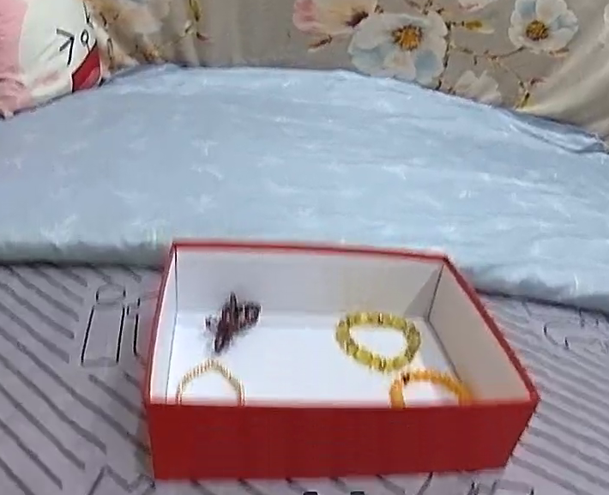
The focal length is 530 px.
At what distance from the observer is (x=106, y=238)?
464mm

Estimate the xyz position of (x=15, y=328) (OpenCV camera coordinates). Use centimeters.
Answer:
(-23.8, 5.4, 38.5)

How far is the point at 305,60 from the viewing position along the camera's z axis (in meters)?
1.191

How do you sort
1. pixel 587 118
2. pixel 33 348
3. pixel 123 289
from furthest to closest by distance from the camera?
pixel 587 118
pixel 123 289
pixel 33 348

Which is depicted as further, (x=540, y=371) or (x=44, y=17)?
(x=44, y=17)

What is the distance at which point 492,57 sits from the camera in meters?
1.168

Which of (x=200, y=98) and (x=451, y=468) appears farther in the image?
(x=200, y=98)

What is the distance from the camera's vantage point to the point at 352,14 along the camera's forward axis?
1.117 metres

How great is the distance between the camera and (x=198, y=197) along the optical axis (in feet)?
1.821

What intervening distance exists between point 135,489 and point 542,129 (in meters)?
1.233

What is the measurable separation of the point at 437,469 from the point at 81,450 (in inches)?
8.86

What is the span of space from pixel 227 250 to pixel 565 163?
2.974 ft

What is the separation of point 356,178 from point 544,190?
14.06 inches

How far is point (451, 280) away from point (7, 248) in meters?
0.407

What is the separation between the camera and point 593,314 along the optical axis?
0.537 metres

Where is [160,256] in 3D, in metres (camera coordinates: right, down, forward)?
(-0.131, 0.005, 0.471)

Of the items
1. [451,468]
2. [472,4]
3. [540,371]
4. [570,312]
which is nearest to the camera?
[451,468]

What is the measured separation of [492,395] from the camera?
338mm

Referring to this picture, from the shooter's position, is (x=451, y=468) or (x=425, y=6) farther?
(x=425, y=6)

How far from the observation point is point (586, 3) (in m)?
1.041

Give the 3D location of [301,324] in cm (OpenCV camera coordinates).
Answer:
(-0.3, 6.3, 43.2)

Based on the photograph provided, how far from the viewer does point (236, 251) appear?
0.415m

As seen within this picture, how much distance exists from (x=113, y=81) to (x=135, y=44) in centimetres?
12.3
